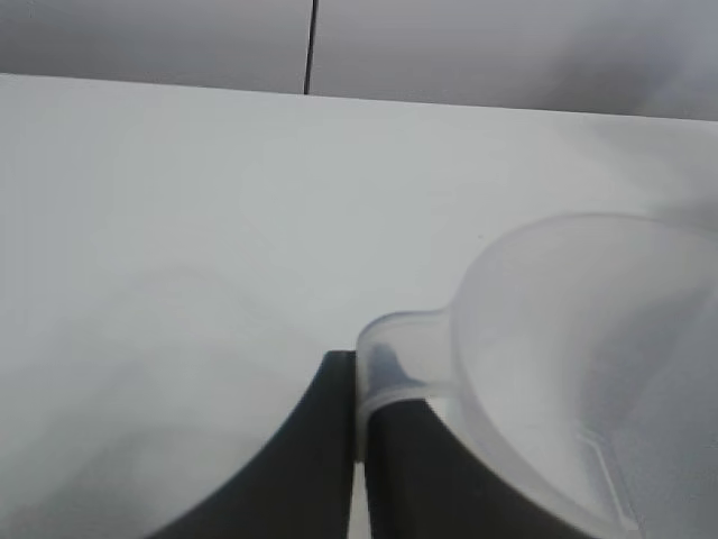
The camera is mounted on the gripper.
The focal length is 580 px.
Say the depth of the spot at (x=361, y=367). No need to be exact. Around 0.11 meters
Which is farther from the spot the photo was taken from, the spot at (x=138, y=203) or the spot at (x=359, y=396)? The spot at (x=138, y=203)
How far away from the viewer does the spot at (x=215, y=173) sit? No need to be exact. Around 0.32 meters
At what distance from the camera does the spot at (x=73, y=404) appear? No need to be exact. Around 0.21 meters
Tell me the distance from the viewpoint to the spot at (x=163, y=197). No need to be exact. Around 0.30 meters
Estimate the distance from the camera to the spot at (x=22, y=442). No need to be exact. Around 0.20 meters
